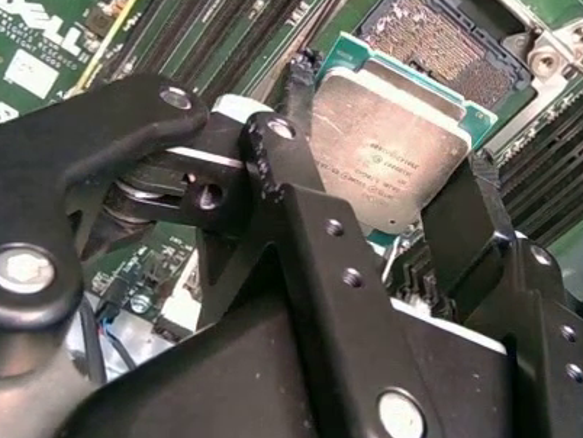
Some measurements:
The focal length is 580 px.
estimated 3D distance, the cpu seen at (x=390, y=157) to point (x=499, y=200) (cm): 2.8
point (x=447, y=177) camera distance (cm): 14.4
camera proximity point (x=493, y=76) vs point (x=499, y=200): point (x=499, y=200)
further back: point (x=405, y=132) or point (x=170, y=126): point (x=405, y=132)
